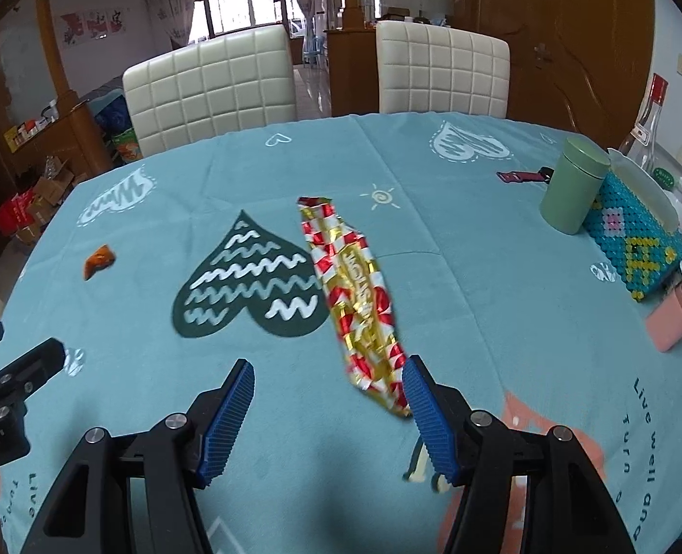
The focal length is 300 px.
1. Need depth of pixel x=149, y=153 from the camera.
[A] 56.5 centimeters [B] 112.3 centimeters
A
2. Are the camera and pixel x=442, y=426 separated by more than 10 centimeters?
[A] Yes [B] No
B
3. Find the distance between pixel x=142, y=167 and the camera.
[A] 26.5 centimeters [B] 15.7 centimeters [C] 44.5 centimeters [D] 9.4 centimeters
C
